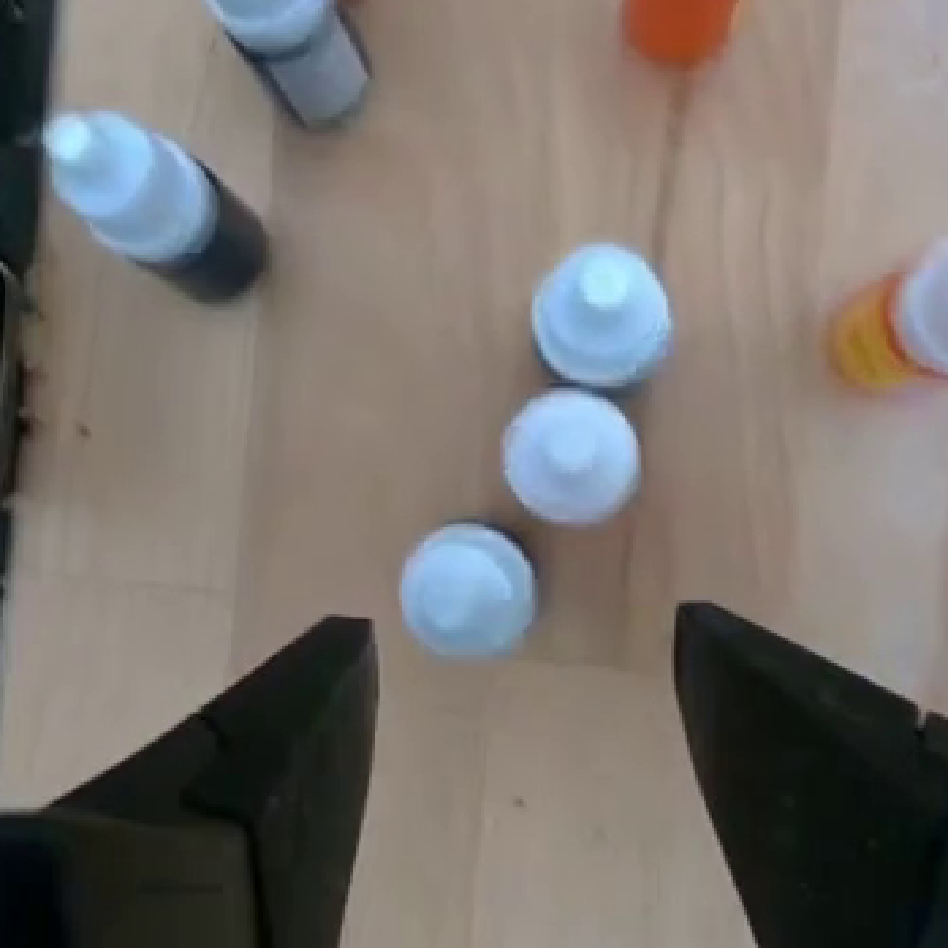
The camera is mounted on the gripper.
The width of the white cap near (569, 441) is 1.7 cm.
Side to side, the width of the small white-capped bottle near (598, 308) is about 1.7 cm.
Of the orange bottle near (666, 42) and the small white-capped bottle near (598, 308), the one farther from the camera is the orange bottle.
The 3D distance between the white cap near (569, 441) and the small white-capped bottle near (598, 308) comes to 1.6 cm.
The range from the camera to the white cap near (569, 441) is 10.8 cm.
